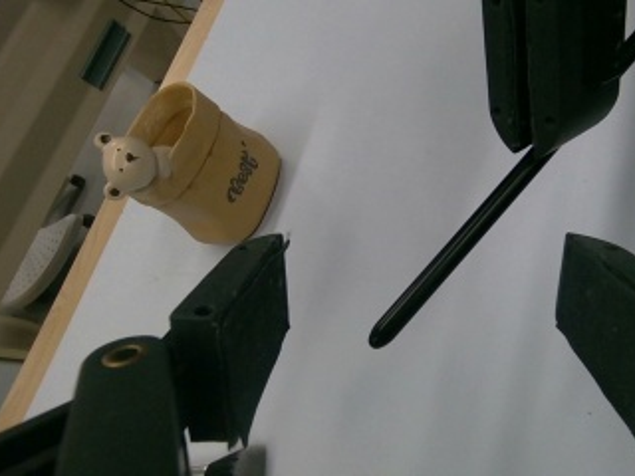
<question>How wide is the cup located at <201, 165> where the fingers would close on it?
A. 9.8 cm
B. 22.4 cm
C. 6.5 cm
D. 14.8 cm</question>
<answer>A</answer>
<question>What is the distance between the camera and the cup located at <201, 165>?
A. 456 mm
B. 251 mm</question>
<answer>B</answer>
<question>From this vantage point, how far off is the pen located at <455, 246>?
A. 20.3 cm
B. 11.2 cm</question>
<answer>B</answer>
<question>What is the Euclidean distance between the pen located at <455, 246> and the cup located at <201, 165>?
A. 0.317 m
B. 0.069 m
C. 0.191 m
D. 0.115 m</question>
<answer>C</answer>
